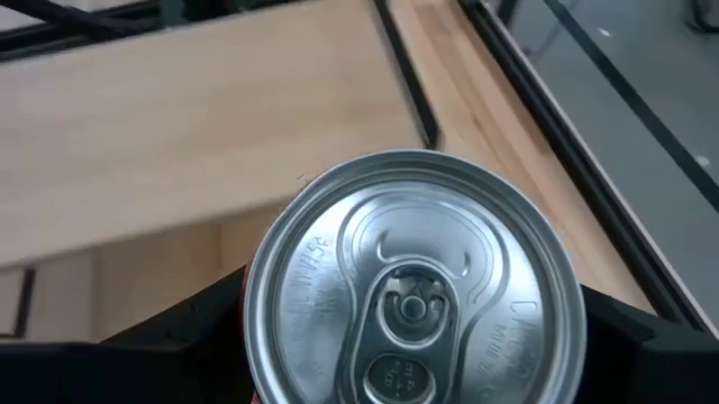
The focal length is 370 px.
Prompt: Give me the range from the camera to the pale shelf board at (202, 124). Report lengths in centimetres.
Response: It's about 28 centimeters away.

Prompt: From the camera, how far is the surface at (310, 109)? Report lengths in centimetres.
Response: The surface at (310, 109) sits about 29 centimeters away.

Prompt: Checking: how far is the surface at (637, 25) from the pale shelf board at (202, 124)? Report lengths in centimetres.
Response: I get 213 centimeters.

